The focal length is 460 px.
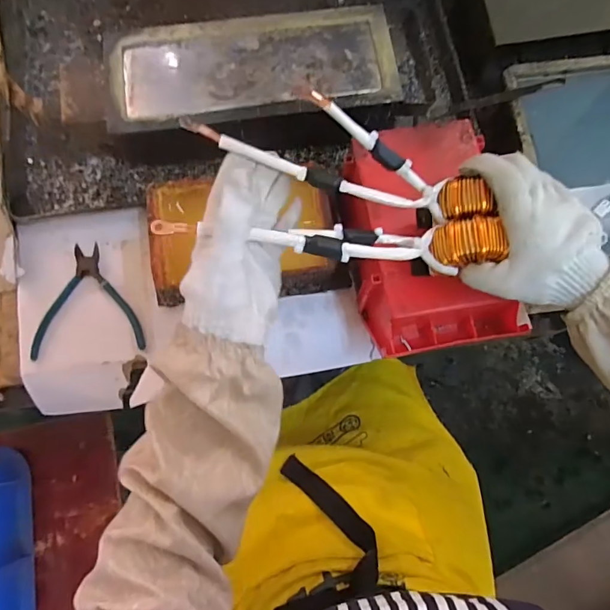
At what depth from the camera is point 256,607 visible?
1.365 feet

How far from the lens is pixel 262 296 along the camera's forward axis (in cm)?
35.2

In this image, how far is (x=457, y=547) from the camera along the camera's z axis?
0.468 m

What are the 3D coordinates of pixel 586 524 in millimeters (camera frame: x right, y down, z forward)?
(707, 551, 1145)

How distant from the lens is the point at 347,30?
568mm

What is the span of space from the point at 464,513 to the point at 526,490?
0.878 m

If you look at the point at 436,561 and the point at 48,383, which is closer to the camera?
the point at 436,561

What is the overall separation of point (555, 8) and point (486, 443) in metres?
1.052

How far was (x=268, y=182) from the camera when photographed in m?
0.382

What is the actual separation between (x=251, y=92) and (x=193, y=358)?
36.3 centimetres

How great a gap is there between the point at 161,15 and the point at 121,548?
2.242 feet

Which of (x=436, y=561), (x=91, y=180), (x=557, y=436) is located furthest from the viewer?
(x=557, y=436)

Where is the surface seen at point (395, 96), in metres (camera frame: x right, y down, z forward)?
(0.106, -0.244, 0.540)

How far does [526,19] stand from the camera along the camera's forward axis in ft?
1.955

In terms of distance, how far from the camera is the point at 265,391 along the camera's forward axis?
35.1 cm

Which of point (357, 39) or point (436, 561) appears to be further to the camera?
point (357, 39)

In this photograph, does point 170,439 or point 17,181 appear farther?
point 17,181

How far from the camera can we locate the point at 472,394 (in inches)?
51.46

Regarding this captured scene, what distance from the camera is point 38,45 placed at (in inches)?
25.73

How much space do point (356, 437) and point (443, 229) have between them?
0.313 meters

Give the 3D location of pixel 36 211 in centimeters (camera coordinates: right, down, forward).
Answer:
(-33.0, -11.5, 57.6)

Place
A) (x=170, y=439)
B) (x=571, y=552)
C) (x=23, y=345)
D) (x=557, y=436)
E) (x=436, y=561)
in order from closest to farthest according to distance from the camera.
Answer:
(x=170, y=439), (x=436, y=561), (x=23, y=345), (x=571, y=552), (x=557, y=436)

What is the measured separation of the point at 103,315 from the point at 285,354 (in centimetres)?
23.0
